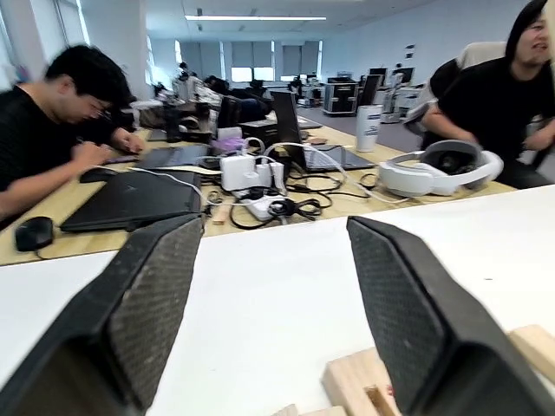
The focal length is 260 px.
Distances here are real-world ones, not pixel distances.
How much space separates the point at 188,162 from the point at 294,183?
44.5 centimetres

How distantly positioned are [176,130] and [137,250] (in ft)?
4.31

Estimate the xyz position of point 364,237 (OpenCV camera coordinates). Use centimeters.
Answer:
(2.9, 0.7, 8.5)

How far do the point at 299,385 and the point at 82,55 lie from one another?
1.02 m

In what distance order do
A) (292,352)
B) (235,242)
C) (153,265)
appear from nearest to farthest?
(153,265), (292,352), (235,242)

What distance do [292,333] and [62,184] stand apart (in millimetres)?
876

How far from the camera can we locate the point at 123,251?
0.216 feet

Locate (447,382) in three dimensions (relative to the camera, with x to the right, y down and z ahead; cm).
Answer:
(3.4, 3.3, 5.2)

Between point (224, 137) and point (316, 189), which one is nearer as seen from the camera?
point (316, 189)

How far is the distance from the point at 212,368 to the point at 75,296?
10.46 inches

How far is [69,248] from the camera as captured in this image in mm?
503

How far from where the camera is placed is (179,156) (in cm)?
106.0

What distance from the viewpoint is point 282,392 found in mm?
253

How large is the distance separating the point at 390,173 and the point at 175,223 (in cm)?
64.7

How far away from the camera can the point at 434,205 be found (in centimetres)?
59.3

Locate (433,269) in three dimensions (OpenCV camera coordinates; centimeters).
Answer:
(3.6, 1.3, 6.1)

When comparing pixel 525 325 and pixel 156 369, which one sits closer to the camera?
pixel 156 369

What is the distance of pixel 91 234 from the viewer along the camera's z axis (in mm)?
543

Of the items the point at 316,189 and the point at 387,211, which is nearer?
the point at 387,211

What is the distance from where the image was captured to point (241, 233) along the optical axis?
1.701 feet

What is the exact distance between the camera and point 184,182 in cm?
74.9

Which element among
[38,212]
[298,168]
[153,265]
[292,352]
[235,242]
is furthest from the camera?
[298,168]

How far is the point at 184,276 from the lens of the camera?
3.28 inches
